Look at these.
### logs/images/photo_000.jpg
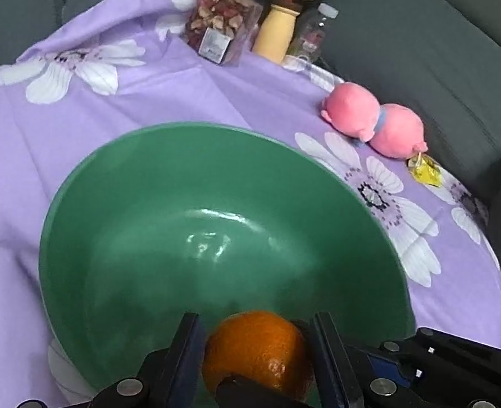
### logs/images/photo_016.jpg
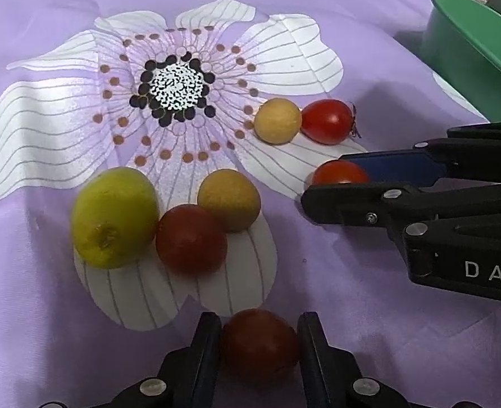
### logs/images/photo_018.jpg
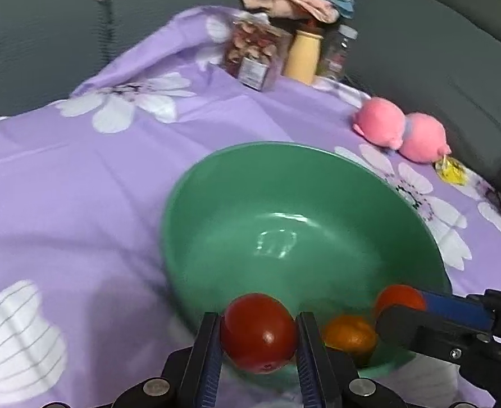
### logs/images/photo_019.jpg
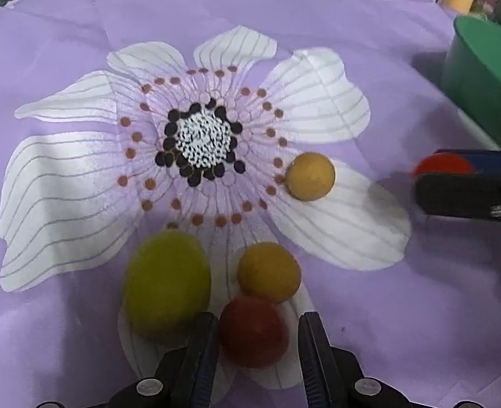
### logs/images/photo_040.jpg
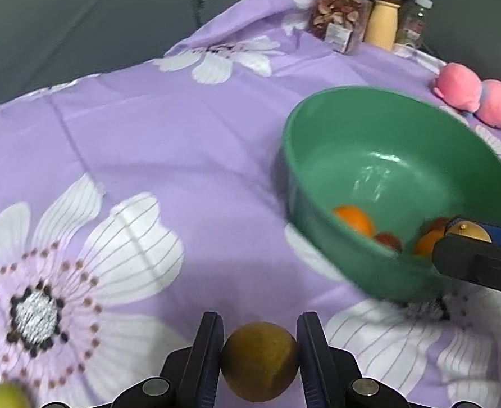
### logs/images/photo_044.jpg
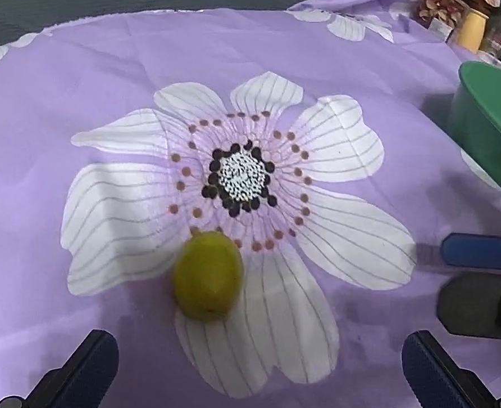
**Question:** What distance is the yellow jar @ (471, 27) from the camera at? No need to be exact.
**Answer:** 0.63 m.

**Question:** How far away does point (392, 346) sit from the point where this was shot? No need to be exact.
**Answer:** 0.17 m.

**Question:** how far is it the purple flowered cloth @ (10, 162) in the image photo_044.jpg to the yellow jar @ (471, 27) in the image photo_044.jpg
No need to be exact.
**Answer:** 0.91 m.

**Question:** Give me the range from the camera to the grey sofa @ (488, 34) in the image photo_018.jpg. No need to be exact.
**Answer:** 0.64 m.

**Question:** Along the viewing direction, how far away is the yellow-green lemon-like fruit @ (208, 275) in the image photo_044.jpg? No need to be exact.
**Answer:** 0.15 m.

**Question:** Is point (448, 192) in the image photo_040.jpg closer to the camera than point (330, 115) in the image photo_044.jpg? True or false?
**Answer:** False.

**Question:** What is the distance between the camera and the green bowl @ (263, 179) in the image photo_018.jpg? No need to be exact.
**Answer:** 0.31 m.

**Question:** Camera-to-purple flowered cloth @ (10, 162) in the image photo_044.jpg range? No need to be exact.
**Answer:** 0.21 m.

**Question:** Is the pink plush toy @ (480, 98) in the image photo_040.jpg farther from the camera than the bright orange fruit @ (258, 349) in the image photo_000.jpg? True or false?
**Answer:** True.

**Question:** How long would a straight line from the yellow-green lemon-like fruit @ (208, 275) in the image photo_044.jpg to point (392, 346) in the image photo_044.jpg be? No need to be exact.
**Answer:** 0.11 m.

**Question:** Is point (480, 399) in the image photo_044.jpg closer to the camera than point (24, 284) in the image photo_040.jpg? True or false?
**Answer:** True.

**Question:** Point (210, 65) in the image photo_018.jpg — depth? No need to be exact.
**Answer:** 0.61 m.

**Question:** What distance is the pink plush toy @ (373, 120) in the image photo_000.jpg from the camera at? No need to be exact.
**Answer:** 0.50 m.

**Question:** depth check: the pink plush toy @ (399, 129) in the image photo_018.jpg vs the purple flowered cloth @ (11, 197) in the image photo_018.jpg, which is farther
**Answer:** The pink plush toy.

